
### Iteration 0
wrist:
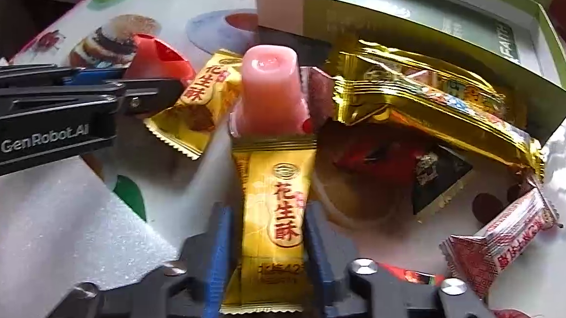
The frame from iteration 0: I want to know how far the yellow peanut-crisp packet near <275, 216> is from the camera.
Roughly 111 millimeters from the viewpoint.

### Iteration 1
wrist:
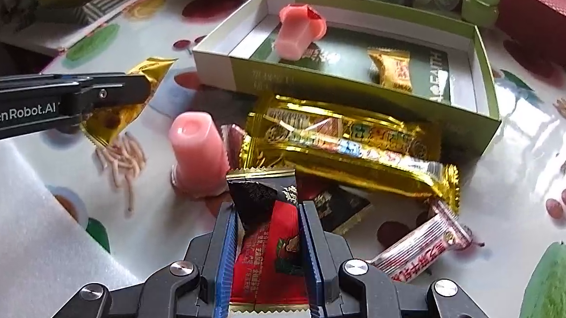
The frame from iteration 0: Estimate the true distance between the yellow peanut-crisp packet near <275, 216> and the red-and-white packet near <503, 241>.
Approximately 100 millimeters.
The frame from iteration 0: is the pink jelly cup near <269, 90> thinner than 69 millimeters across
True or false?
True.
